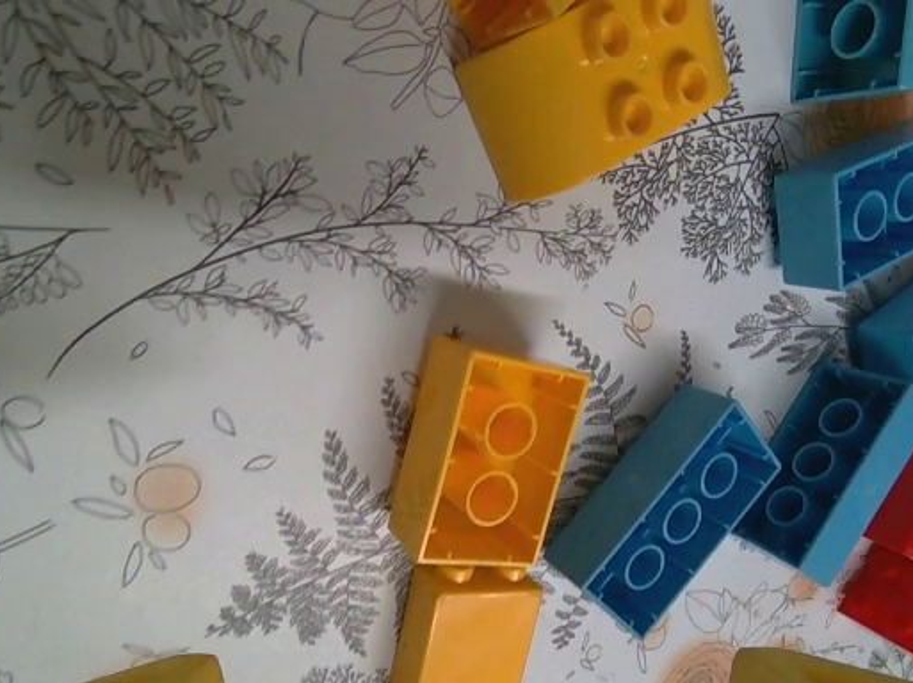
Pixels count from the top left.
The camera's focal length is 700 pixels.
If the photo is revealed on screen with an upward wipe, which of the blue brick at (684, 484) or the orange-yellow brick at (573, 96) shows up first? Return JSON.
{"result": "the blue brick"}
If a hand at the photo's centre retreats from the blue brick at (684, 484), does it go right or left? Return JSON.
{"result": "left"}
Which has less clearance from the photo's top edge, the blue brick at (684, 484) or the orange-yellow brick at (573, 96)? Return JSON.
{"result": "the orange-yellow brick"}
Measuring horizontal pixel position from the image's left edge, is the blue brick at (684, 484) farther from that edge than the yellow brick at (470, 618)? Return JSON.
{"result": "yes"}
